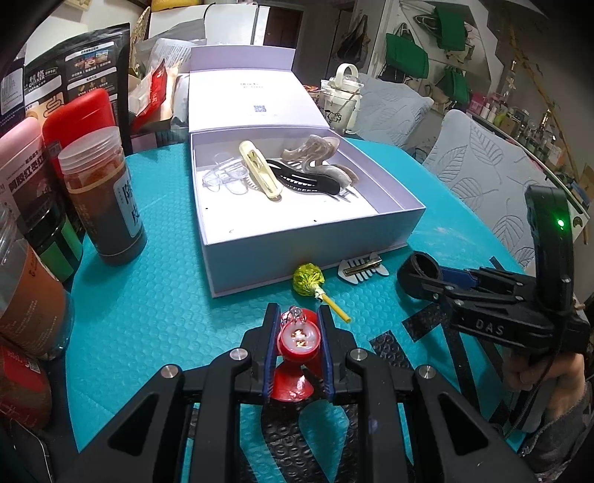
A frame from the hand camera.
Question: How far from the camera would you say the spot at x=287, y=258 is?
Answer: approx. 17.5 centimeters

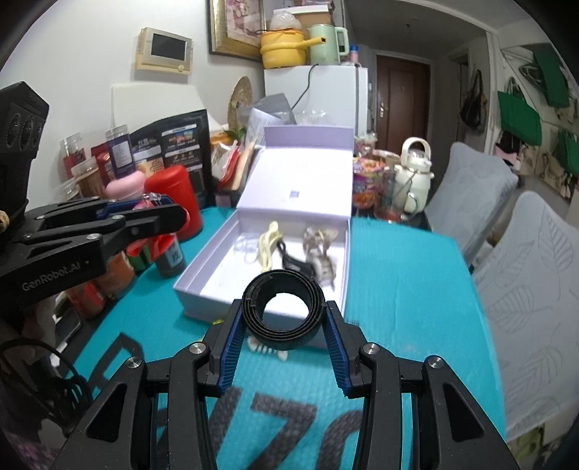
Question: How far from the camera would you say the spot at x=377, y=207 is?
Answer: approx. 48.4 centimeters

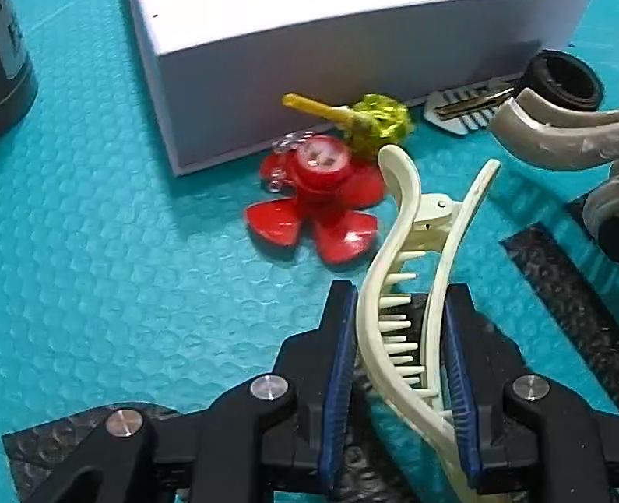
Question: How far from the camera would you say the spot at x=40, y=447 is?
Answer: approx. 13.0 centimeters

